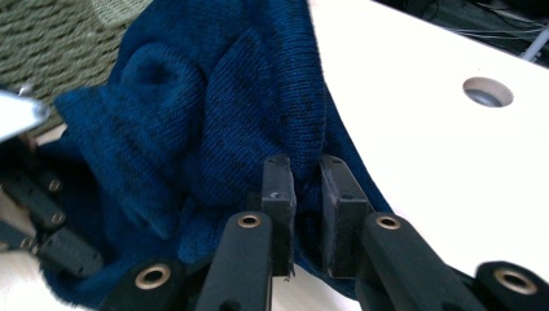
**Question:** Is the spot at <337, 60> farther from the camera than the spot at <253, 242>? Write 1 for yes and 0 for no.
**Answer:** 1

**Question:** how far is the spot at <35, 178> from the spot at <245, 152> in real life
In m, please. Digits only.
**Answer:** 0.158

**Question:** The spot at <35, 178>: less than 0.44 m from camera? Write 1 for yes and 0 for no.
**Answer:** 1

